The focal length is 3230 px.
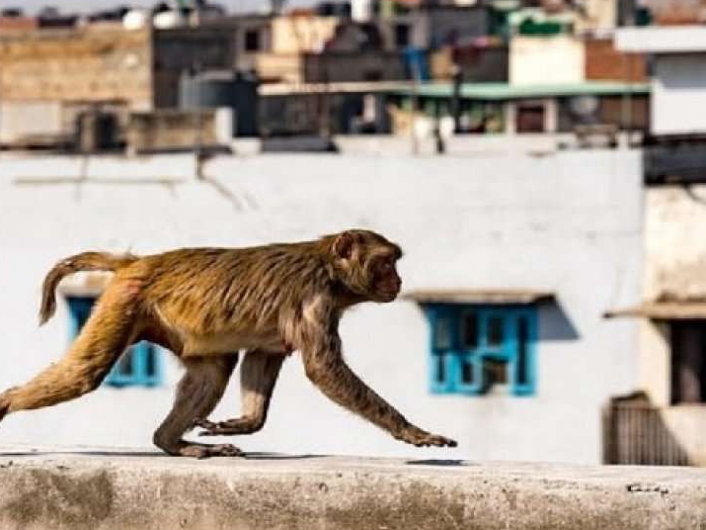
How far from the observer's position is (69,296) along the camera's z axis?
895 inches

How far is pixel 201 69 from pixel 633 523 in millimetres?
43098

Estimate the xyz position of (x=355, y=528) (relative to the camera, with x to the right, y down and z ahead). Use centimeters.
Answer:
(1, 57, 702)

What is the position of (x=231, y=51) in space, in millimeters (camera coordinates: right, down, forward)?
(-2180, -3819, 57940)

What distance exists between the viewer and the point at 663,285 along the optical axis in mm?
21673

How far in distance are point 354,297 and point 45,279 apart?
30.7 inches

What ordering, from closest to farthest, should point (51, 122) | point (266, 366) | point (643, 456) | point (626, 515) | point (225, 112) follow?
point (626, 515) → point (266, 366) → point (643, 456) → point (225, 112) → point (51, 122)

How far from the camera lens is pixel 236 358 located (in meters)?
8.15

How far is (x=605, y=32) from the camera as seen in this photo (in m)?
57.2

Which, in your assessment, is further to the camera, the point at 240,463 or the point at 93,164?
the point at 93,164

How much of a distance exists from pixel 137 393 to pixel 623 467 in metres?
15.9

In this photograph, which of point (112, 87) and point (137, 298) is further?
point (112, 87)

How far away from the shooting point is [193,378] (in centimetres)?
814

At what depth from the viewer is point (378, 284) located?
8.20m

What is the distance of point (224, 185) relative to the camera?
73.4ft

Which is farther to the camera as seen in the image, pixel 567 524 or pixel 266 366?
pixel 266 366

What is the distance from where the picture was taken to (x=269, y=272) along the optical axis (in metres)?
7.94

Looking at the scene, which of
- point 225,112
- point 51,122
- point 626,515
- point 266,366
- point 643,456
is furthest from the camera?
point 51,122

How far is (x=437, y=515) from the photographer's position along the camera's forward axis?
695 cm

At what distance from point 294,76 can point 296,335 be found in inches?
1900

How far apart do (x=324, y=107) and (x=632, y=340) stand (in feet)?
78.0

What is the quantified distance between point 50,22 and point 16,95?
66.6ft

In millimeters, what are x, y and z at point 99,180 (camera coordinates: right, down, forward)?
(-1804, -600, 22953)
